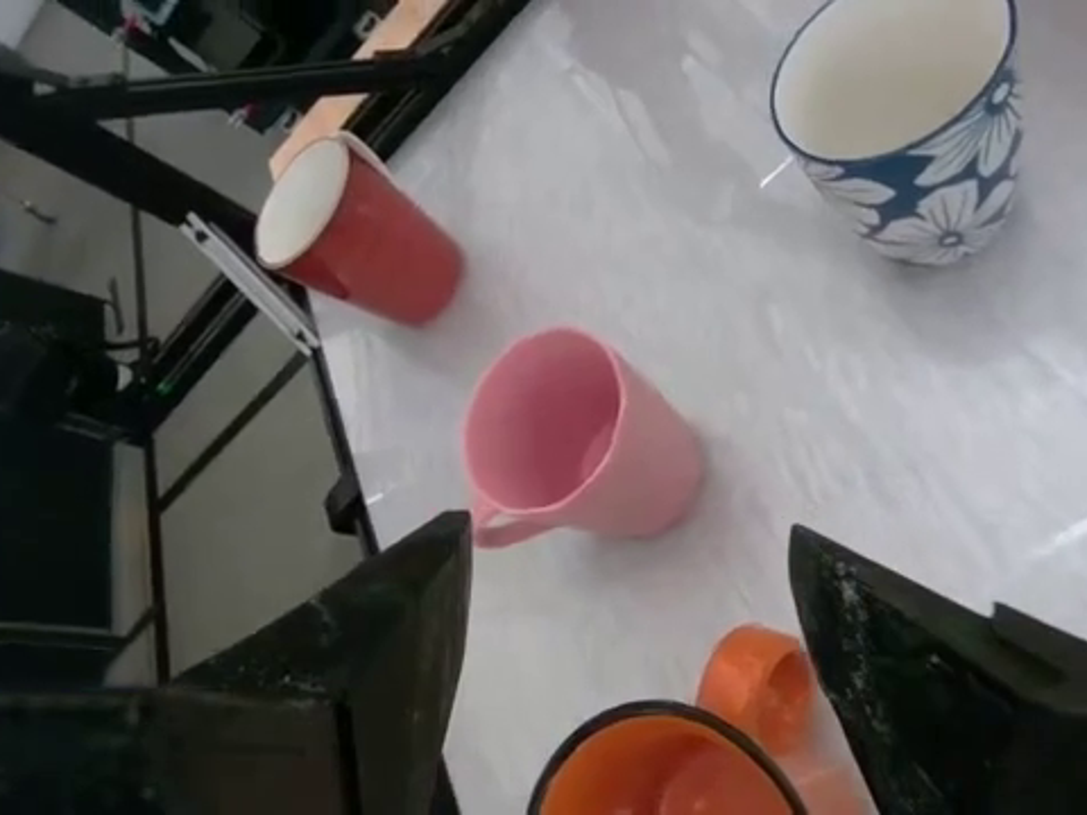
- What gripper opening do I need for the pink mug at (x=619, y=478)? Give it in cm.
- 10.8 cm
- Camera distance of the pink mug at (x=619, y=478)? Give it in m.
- The depth is 0.308 m.
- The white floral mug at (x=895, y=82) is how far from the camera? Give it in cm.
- About 26.5 cm.
